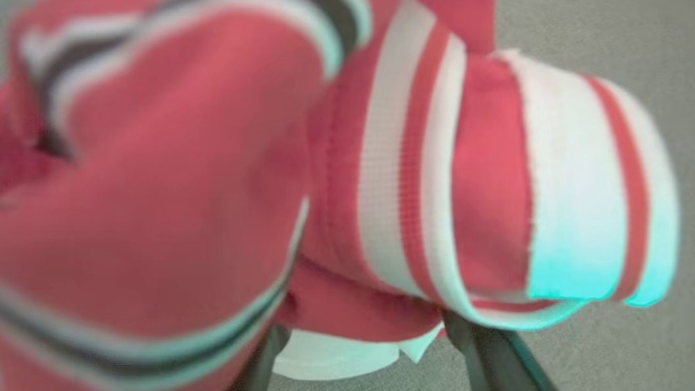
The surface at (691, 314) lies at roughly 0.23m from the camera.
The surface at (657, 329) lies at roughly 0.22m from the camera.
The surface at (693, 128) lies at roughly 0.31m from the camera.
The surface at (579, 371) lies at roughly 0.19m from the camera.
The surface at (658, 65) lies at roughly 0.33m from the camera.
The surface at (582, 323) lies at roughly 0.20m from the camera.
